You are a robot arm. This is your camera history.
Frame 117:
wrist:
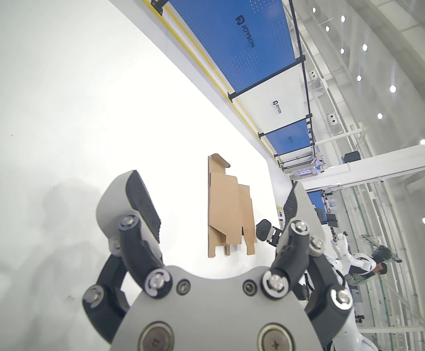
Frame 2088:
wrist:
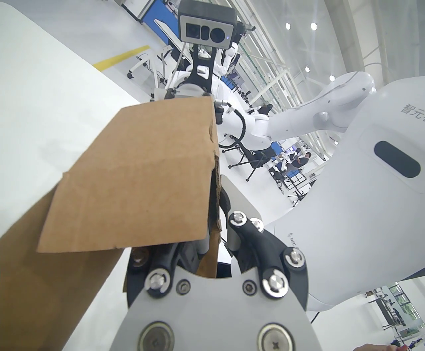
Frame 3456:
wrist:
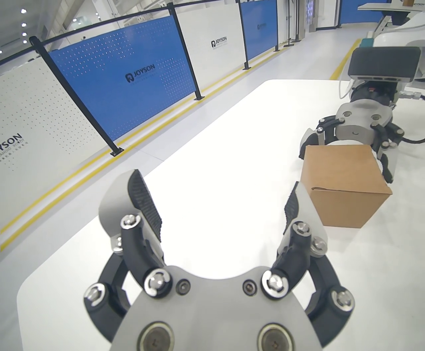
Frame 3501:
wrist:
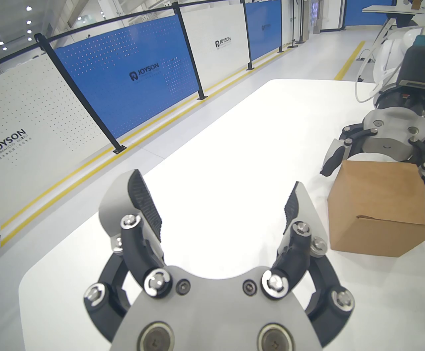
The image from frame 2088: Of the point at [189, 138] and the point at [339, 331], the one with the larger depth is the point at [339, 331].
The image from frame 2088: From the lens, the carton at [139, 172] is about 7.9 cm away.
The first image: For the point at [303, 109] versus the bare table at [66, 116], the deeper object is the point at [303, 109].
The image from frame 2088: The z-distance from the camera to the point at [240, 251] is 8.7 cm.
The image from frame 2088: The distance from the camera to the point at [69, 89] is 35.2 cm.
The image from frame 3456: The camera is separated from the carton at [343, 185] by 17.1 cm.
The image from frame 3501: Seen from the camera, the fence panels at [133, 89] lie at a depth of 173.2 cm.
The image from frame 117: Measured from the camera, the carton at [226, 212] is 35.6 cm away.
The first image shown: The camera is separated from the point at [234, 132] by 58.2 cm.
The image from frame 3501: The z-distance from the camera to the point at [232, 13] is 227.0 cm.
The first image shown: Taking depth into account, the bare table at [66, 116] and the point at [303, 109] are 349.7 cm apart.
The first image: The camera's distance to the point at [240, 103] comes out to 268.0 cm.
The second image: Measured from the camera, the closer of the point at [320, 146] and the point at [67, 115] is the point at [67, 115].
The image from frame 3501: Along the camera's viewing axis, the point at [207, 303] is 5.2 cm out.
